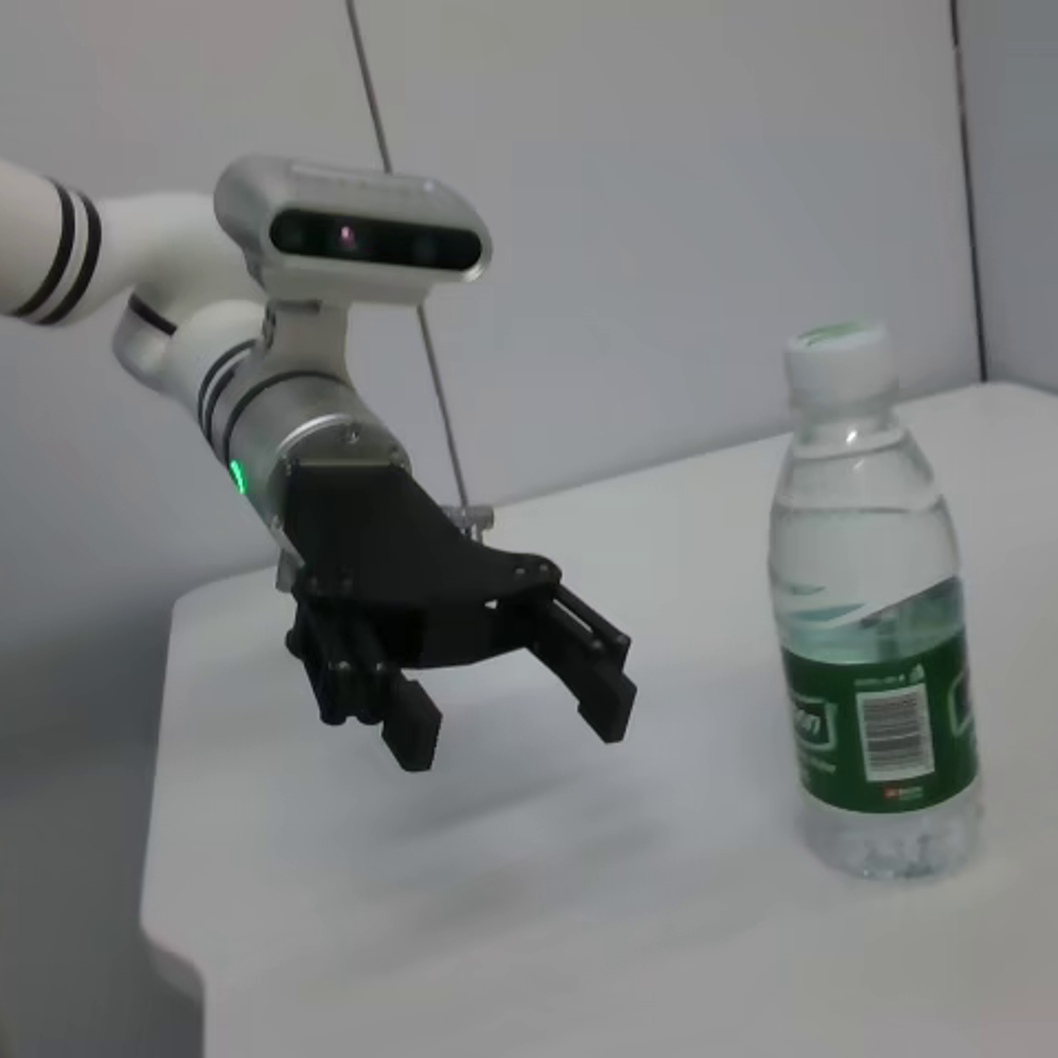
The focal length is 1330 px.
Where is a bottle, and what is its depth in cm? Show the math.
Position in the image: (862, 552)
Edges: (775, 612), (959, 592)
Span in the image = sqrt((959 - 775)^2 + (612 - 592)^2) = 185 px
Actual span: about 5.7 cm
Depth = focal length * actual span / span in the image = 1330 * 5.7 / 185 = 41.0 cm
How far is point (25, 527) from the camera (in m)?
0.845
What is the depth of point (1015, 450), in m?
0.843
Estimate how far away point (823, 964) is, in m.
0.414
